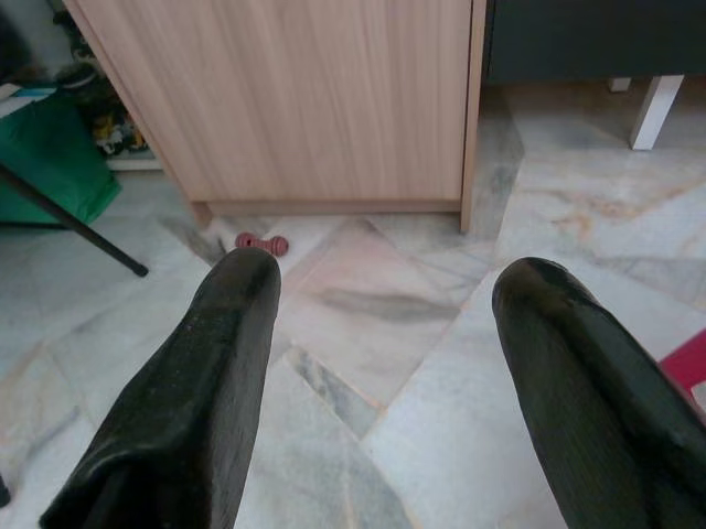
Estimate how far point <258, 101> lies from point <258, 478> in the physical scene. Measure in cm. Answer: 57.3
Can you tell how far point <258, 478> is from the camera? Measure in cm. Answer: 62.6
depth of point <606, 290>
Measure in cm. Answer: 75.7
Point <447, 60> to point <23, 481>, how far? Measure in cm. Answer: 89.5
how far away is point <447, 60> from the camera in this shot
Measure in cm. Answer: 61.6
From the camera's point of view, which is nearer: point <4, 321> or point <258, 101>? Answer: point <258, 101>
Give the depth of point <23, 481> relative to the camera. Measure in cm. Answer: 68.3
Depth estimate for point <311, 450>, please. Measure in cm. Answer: 64.3
